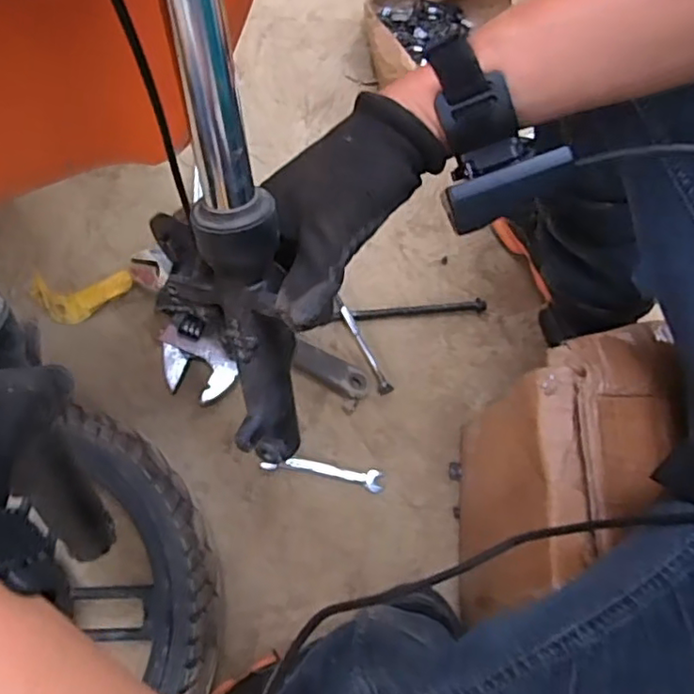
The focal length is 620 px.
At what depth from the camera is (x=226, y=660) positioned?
596 millimetres

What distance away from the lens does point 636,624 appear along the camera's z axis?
11.47 inches

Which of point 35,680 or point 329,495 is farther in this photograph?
point 329,495

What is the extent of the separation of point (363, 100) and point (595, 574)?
0.267 meters

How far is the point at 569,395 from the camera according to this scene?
49.5 centimetres

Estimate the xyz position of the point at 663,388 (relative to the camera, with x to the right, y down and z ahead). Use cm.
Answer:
(23.4, 2.8, 50.5)

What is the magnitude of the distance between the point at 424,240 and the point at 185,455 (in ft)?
1.200

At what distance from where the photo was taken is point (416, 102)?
314 mm

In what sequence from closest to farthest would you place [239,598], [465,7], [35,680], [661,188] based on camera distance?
1. [35,680]
2. [661,188]
3. [239,598]
4. [465,7]

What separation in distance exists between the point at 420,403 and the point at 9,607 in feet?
1.846

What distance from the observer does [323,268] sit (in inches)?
12.24

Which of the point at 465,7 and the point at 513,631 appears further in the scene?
the point at 465,7

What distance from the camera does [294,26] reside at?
79.6cm

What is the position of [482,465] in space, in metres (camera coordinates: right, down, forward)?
(0.124, 0.110, 0.619)

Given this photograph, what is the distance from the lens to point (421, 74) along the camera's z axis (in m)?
0.315

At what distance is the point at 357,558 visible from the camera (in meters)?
0.647

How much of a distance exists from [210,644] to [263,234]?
0.415 m

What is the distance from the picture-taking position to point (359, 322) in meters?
0.704

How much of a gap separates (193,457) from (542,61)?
1.642ft

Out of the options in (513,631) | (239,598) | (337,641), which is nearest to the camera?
(513,631)

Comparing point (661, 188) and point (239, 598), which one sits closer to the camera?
point (661, 188)

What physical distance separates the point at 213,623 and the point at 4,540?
0.441m

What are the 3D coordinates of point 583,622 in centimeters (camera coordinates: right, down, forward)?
(9.9, 11.6, 29.1)
